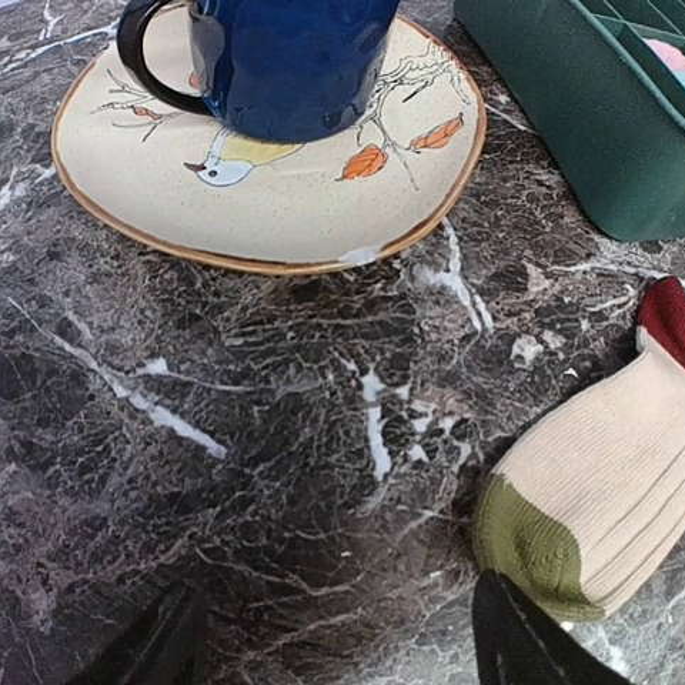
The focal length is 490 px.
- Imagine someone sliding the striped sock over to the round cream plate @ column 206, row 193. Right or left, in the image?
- left
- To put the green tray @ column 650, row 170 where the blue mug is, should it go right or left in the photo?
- left
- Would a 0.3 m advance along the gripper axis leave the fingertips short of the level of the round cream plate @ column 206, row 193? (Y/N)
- N
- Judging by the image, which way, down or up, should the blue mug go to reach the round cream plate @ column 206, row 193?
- down
